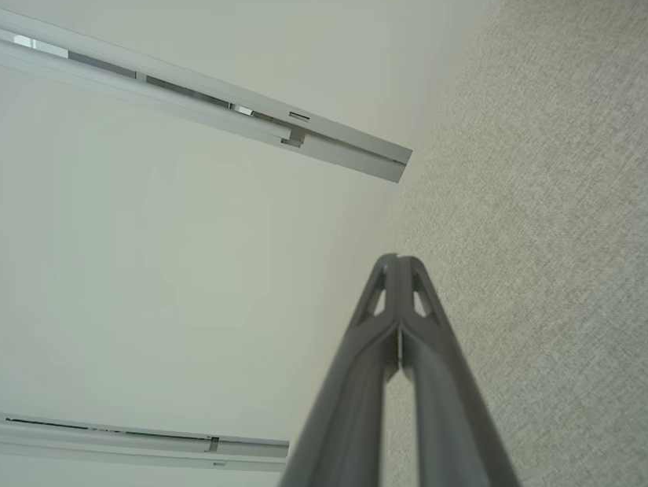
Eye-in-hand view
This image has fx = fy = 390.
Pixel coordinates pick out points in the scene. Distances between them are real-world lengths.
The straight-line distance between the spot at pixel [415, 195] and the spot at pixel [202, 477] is one hundred seven centimetres.
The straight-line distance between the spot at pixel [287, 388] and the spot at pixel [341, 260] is thirty-eight centimetres.
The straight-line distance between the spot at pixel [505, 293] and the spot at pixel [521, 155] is eight centimetres.
